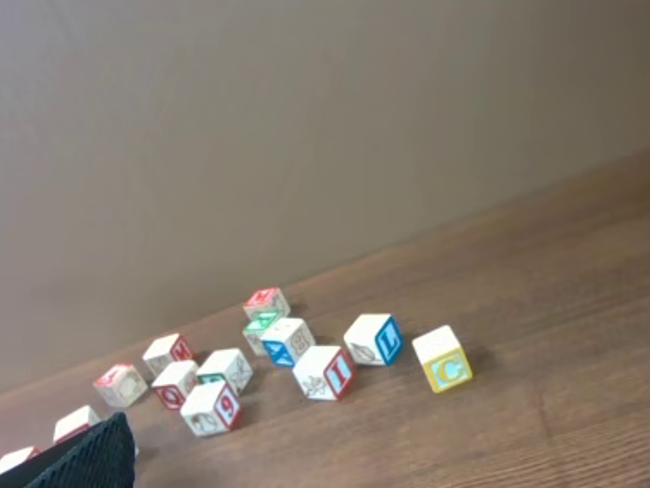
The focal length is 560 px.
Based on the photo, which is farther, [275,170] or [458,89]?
[275,170]

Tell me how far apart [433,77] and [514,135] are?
4.28 inches

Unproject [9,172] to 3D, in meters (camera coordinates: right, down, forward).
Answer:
(-0.322, -0.074, 0.629)

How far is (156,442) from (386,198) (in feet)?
1.070

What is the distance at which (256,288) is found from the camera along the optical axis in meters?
0.671

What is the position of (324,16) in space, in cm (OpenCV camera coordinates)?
(0.1, -22.1, 54.8)

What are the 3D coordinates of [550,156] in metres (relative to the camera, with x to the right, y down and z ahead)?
(0.248, -0.096, 0.588)

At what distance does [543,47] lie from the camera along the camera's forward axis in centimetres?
54.4

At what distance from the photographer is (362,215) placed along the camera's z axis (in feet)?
2.061

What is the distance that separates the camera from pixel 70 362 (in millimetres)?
723

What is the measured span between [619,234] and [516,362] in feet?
0.559

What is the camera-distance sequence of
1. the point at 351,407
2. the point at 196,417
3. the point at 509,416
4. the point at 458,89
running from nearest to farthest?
the point at 509,416, the point at 351,407, the point at 196,417, the point at 458,89

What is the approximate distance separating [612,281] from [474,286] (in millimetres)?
120

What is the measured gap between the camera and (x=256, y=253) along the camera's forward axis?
654 millimetres

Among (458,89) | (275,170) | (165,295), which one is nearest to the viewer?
(458,89)

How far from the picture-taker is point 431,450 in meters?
0.342

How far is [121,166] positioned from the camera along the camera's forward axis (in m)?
0.621

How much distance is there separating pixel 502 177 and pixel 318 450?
0.362 meters

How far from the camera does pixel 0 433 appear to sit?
2.091 ft

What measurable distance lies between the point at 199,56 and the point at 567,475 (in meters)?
0.489

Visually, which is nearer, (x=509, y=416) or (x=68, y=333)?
(x=509, y=416)

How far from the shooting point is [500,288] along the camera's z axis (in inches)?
18.31

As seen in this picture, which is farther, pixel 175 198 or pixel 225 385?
pixel 175 198
